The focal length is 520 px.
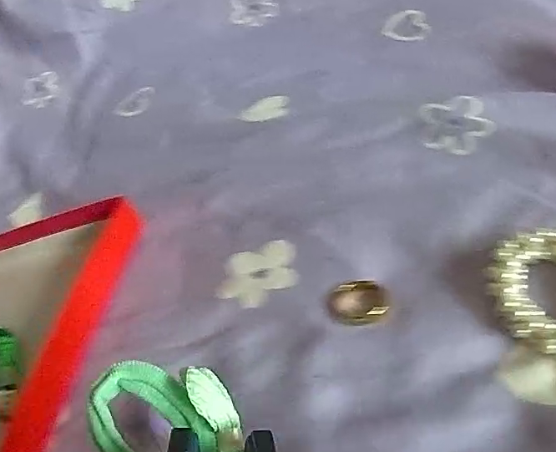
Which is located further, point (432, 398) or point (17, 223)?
point (17, 223)

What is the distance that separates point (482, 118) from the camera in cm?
28.1

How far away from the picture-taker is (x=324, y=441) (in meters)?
0.185

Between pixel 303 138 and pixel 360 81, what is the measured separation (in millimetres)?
72

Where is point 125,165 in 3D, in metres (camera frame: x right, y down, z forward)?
(-0.119, -0.050, 0.394)

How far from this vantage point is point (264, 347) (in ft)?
0.754

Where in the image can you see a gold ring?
[360, 302]

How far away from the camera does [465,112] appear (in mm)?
287

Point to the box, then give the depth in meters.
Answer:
(72, 348), 0.256 meters

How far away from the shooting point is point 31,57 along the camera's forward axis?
49.7 centimetres

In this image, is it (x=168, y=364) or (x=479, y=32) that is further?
(x=479, y=32)

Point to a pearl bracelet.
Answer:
[552,286]

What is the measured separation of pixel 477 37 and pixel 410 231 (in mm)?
205

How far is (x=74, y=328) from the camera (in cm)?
26.0

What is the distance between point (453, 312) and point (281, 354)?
3.08 inches

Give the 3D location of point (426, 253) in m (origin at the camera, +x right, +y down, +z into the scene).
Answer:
(0.070, 0.011, 0.236)

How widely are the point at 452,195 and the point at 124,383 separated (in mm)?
189

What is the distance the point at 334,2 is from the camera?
0.432 meters

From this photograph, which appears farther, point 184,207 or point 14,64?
point 14,64

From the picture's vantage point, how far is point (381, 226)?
0.257 metres
